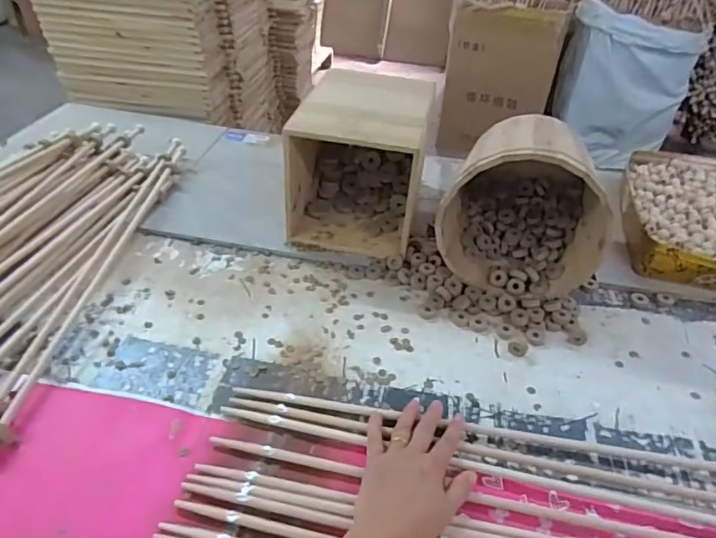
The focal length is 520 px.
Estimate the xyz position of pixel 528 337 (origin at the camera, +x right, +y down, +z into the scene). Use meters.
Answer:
(0.235, 0.094, 0.712)

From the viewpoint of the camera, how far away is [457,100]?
2.250m

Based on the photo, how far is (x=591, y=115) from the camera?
7.214ft

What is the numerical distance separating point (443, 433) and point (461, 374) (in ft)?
0.378

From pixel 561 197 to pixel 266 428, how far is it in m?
0.577

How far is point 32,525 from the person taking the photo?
0.493m

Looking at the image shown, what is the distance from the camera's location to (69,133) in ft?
3.009

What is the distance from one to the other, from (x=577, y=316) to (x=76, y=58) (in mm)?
1186

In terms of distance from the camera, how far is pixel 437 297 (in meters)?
0.765

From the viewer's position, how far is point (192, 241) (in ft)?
2.765

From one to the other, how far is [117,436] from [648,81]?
7.439 feet

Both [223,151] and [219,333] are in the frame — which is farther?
[223,151]

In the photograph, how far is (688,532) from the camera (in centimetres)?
51.7

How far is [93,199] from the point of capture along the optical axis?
85.0 cm

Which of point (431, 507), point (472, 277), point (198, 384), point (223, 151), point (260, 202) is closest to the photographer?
point (431, 507)

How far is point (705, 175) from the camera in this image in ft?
3.208

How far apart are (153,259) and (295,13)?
123.9 cm

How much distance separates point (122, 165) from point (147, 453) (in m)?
0.565

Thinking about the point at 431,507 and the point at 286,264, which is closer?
the point at 431,507

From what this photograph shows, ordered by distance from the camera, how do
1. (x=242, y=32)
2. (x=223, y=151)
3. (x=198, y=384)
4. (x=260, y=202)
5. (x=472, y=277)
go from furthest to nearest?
(x=242, y=32), (x=223, y=151), (x=260, y=202), (x=472, y=277), (x=198, y=384)

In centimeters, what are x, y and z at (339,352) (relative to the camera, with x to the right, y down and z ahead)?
(-2.5, 11.1, 68.5)

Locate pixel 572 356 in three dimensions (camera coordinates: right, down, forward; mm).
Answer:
(289, 117, 695)

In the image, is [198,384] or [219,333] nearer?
[198,384]
